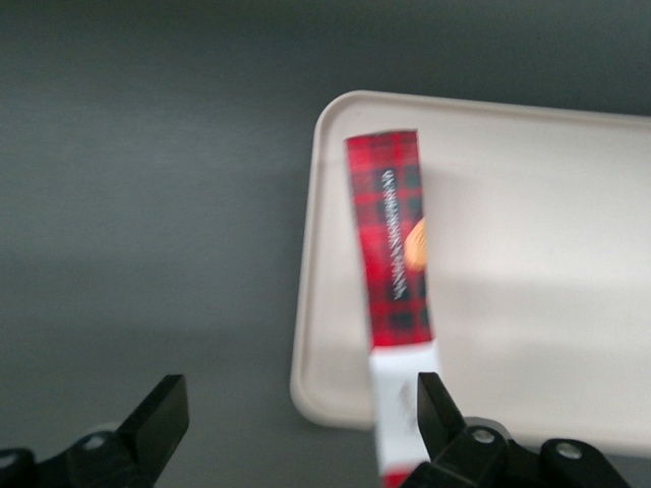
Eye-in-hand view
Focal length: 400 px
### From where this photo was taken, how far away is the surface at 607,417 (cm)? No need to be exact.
34

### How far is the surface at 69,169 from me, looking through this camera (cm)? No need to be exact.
32

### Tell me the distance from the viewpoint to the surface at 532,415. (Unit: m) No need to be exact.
0.34

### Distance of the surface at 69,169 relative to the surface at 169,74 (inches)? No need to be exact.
4

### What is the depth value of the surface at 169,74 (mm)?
315

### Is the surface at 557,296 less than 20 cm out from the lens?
No.

